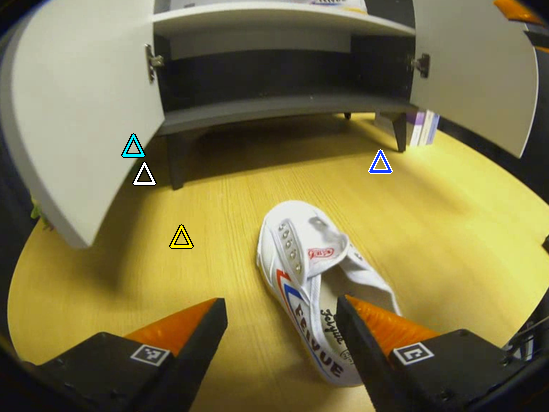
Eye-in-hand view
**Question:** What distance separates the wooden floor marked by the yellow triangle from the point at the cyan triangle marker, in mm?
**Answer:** 151 mm.

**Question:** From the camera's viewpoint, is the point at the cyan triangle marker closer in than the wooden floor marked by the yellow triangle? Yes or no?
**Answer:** Yes.

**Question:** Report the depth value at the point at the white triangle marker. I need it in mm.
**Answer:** 422 mm.

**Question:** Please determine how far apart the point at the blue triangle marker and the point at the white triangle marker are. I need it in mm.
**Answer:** 487 mm.

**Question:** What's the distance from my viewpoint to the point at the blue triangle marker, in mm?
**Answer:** 411 mm.

